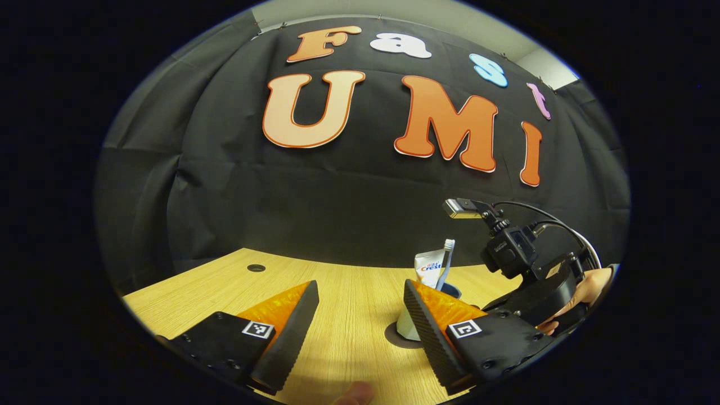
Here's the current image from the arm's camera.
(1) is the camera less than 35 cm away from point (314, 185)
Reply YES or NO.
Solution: NO
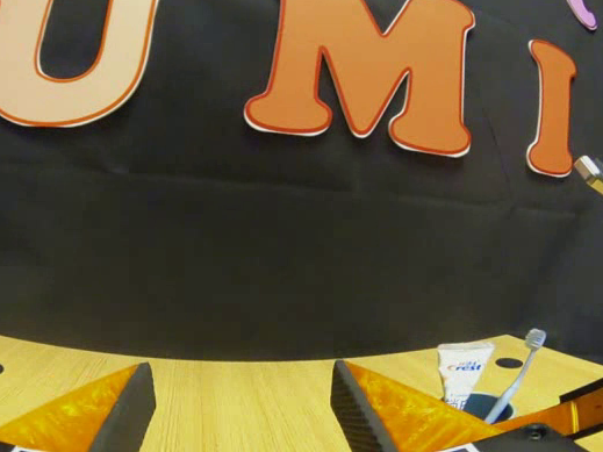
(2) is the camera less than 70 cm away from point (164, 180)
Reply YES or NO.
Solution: YES
